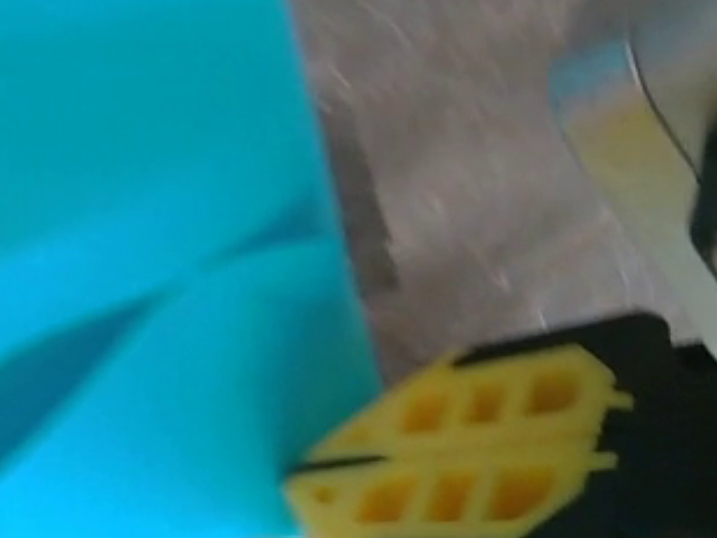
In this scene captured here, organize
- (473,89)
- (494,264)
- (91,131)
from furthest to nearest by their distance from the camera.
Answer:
(494,264)
(473,89)
(91,131)

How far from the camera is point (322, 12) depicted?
14.7cm

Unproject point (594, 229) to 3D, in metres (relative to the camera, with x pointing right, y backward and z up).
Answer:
(0.053, -0.220, 0.009)

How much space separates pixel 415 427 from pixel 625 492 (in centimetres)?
4.9

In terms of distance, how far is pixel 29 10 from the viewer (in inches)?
4.46

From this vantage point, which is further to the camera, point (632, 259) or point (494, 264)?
point (632, 259)

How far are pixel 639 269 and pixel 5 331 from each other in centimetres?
16.6

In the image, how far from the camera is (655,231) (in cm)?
8.8

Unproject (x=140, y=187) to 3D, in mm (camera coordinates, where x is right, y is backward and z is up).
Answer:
(-32, -131, 12)

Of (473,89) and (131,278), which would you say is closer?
(131,278)

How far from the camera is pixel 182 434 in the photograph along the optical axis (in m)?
0.148

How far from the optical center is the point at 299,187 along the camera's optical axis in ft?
0.496

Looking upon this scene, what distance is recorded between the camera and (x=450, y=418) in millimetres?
157

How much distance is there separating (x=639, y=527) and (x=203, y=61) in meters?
0.086

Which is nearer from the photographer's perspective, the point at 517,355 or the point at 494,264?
the point at 517,355

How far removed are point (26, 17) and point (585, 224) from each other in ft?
0.461

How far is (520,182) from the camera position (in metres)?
0.195

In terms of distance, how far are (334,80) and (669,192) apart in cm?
7.9

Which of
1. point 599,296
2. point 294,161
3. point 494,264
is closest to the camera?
point 294,161

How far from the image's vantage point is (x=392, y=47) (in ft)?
0.525

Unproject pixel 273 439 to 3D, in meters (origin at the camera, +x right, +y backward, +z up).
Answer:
(-0.015, -0.163, -0.030)

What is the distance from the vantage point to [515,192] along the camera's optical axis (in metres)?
0.195

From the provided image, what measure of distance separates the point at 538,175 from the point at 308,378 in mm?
70
